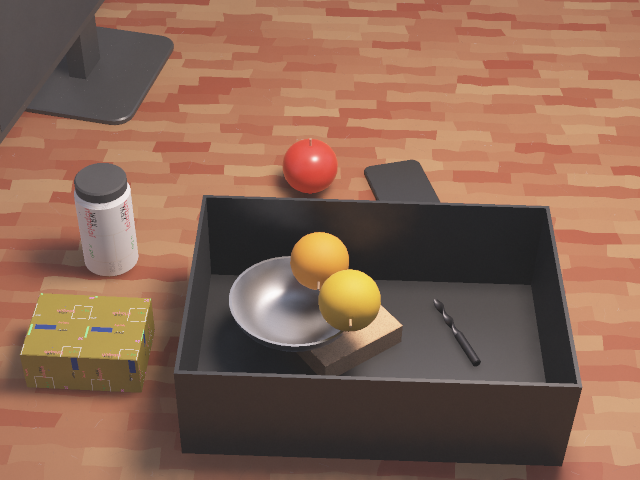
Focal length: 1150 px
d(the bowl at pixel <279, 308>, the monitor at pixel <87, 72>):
0.56 m
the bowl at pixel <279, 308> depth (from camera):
1.26 m
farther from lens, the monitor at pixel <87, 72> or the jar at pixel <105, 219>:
The monitor
